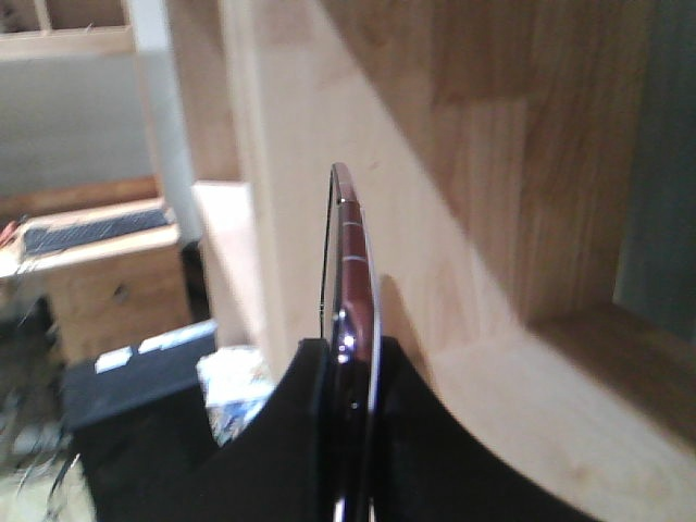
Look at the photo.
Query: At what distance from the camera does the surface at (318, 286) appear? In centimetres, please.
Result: Its depth is about 34.8 cm.
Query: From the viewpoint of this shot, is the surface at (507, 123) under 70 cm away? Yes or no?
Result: Yes.
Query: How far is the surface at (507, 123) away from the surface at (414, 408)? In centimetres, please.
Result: Just about 31.6 cm.
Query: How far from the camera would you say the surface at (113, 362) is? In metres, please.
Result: Approximately 1.306 m.
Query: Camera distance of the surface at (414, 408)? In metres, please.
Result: 0.087 m from the camera.
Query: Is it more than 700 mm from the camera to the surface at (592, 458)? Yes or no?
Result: No.
